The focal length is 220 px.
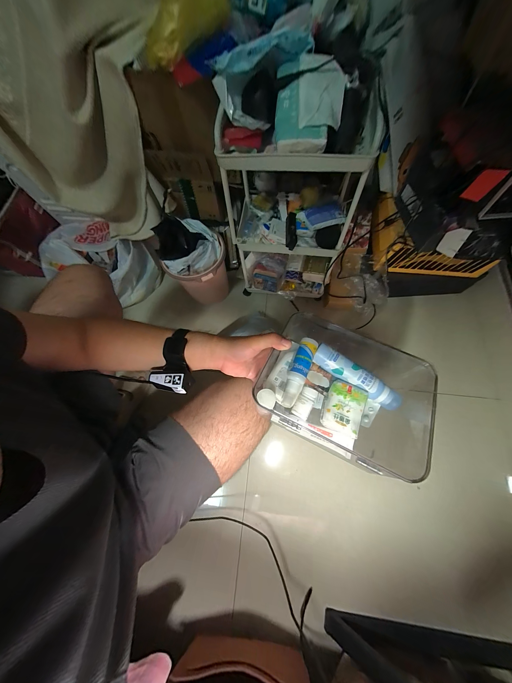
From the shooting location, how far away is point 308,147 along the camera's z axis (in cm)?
38.4

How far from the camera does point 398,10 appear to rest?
1.596 ft

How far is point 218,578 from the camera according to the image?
0.605 metres

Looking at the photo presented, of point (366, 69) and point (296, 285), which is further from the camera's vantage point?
point (296, 285)

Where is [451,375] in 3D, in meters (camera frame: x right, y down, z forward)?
(0.698, 0.121, 0.783)

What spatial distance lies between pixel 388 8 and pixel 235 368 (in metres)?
0.818

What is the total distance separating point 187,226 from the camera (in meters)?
0.701

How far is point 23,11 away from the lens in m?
0.383

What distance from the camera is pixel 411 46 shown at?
449mm

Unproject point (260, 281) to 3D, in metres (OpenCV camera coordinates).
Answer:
(0.016, -0.218, 0.796)

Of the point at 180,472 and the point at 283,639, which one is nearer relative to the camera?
the point at 180,472

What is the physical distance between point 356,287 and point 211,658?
0.943m

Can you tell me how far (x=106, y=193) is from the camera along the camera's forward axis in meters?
0.679

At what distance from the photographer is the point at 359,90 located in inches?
15.43

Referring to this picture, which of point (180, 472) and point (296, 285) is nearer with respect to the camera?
point (180, 472)

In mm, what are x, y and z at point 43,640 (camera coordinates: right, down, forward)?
(-126, 178, 130)

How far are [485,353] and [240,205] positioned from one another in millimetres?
984

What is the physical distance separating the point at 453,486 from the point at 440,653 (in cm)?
36.6

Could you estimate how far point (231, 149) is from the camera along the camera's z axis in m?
0.425

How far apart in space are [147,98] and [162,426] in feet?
2.319

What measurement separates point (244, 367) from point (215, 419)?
0.136 metres
